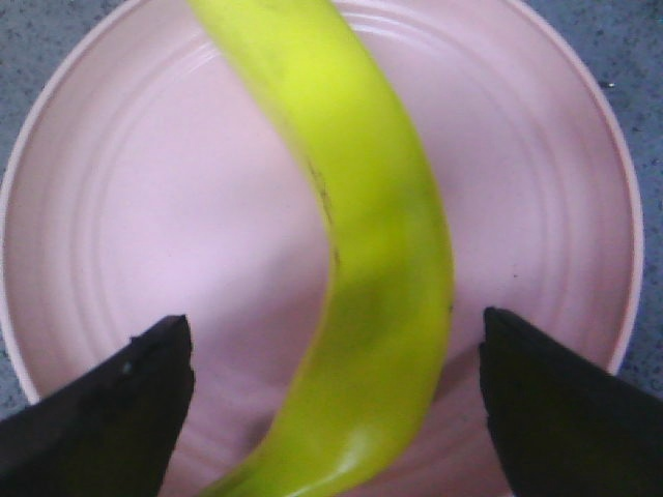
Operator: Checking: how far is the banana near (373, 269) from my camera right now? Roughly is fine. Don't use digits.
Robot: thirteen centimetres
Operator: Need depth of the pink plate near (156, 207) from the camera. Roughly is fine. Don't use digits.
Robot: eighteen centimetres
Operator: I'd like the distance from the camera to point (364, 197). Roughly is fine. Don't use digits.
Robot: thirteen centimetres
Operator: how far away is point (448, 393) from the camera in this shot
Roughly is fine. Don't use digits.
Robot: sixteen centimetres
